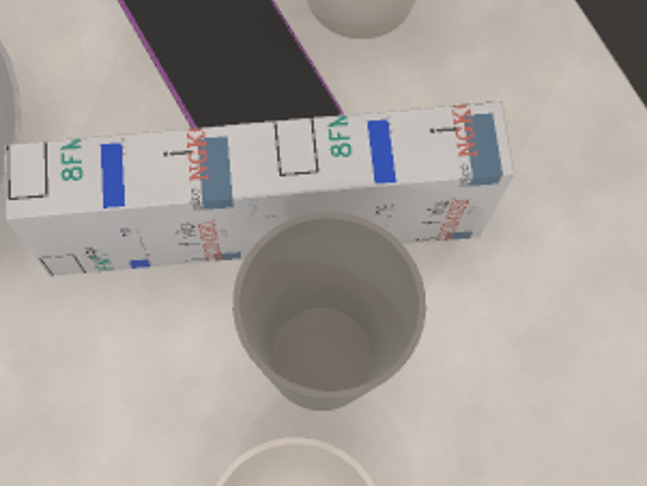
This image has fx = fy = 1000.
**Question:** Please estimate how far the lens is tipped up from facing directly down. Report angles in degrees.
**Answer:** 19

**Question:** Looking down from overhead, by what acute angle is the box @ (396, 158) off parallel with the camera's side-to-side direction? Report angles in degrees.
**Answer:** 6

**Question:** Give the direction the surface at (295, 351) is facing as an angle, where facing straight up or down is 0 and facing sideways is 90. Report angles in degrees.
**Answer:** 0

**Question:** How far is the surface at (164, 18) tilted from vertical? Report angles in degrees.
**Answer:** 90

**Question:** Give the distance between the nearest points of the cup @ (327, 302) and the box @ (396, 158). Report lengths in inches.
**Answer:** 0.7

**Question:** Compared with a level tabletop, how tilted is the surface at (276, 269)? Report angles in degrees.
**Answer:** 83

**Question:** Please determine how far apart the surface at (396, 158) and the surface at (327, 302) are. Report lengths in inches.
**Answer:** 3.6

